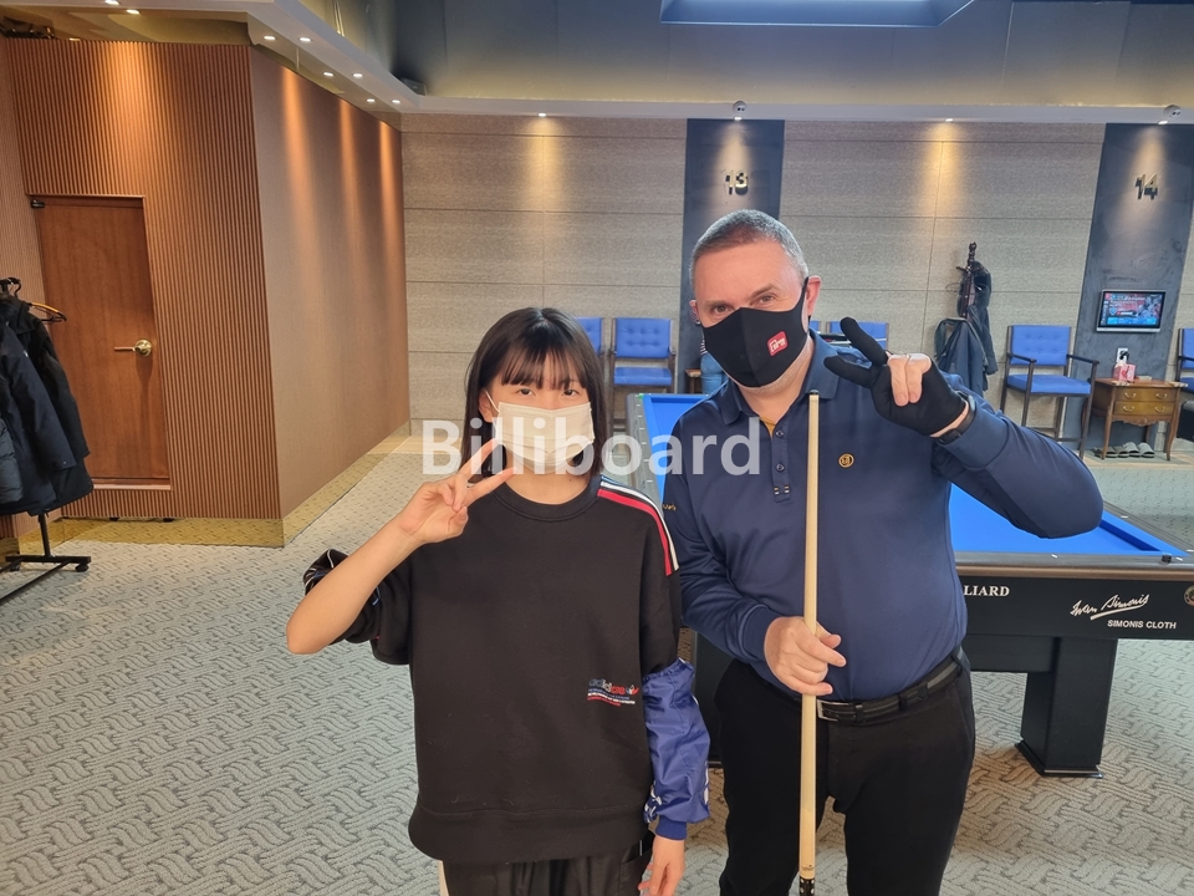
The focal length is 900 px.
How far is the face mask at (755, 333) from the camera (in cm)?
122.5
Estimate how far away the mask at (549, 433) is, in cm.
122.5
